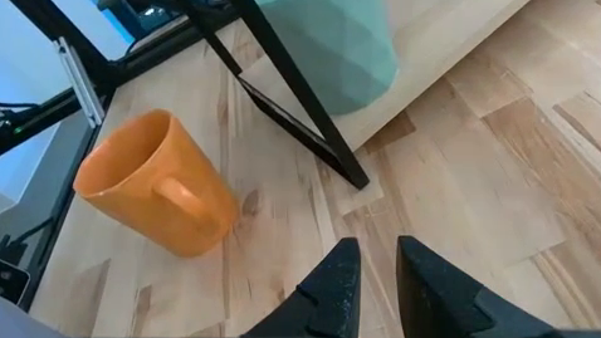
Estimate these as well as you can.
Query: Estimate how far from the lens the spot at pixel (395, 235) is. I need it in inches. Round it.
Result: 10 in
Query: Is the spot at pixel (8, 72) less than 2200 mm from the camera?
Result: no
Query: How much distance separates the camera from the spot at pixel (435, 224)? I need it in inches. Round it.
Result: 10 in
